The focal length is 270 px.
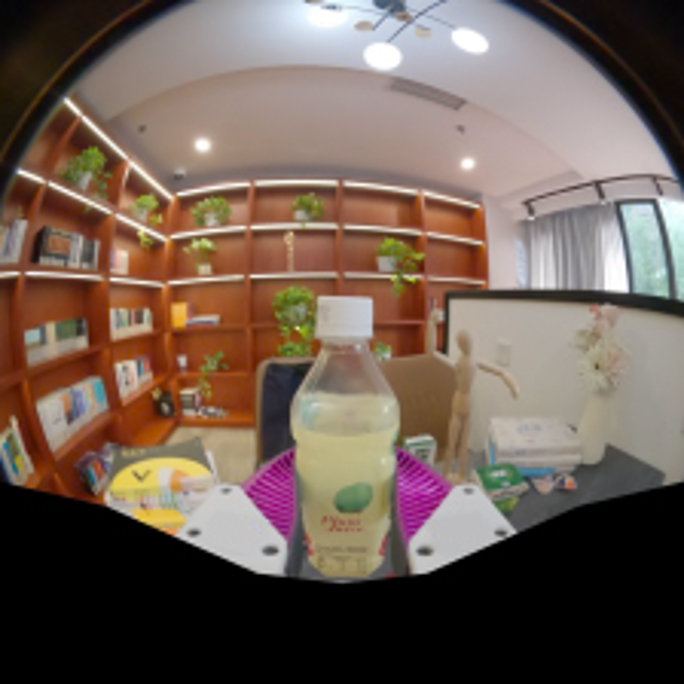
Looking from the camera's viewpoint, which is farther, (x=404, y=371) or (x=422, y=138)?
(x=422, y=138)

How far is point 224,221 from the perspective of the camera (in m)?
2.05

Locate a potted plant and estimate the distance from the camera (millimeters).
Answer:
(294, 312), 2169 millimeters

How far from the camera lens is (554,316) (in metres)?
0.67

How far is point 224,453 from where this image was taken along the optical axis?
1.79m

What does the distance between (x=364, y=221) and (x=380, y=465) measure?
264.4 cm

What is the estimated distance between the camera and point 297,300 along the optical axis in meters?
2.17

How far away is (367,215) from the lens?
243.4 cm

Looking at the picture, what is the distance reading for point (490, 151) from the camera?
1.60 meters

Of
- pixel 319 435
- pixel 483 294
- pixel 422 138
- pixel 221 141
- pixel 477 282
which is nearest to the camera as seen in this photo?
pixel 319 435

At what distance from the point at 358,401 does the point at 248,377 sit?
236.1cm

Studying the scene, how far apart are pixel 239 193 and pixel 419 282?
196.9 centimetres

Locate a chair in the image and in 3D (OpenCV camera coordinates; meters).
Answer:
[279, 410], at (-0.241, 0.263, 0.957)

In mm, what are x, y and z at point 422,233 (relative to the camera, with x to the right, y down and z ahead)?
(779, -1052, 2401)

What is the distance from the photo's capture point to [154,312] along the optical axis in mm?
2065

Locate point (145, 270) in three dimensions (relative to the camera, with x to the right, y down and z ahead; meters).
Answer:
(-1.814, -0.642, 1.861)

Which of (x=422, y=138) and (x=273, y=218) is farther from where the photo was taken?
(x=273, y=218)

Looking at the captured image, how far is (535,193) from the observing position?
6.760 feet

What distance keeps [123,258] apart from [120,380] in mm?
937

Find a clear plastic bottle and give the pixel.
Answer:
(343, 459)
